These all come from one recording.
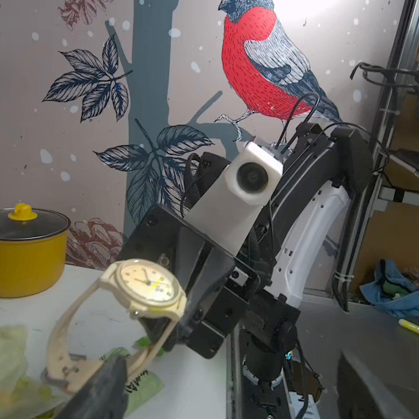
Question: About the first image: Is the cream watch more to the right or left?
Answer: Left.

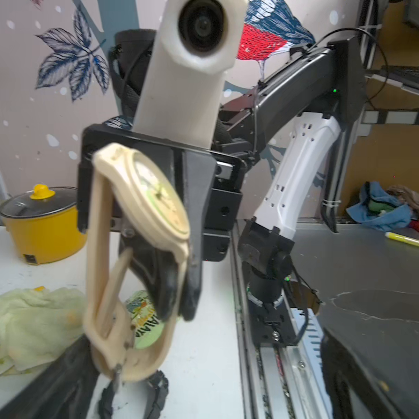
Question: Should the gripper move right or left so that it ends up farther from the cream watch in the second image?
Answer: Right.

